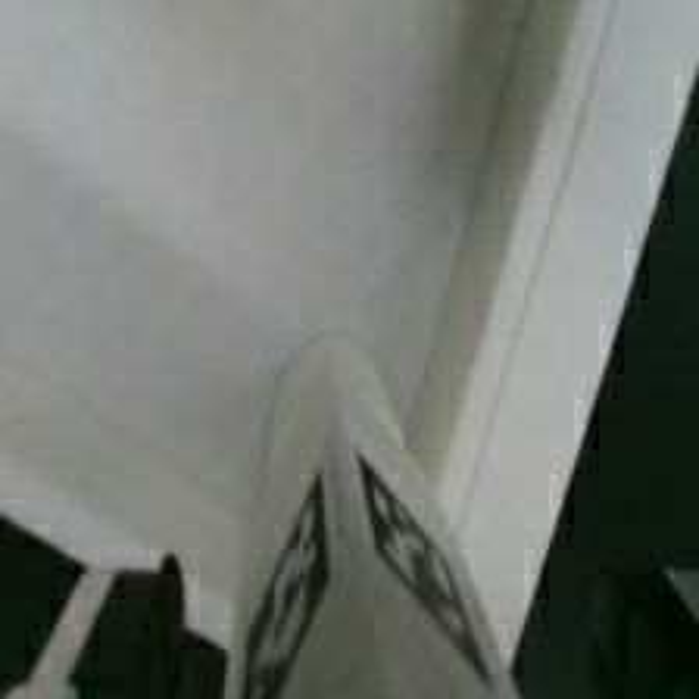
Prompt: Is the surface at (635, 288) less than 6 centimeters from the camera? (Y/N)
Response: N

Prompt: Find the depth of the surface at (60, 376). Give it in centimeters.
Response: The camera is 12.5 centimeters from the surface at (60, 376).

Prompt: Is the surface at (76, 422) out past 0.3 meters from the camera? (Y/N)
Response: N

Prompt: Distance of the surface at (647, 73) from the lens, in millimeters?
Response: 102 millimeters.

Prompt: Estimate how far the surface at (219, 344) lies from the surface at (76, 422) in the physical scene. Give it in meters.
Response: 0.038 meters or so.

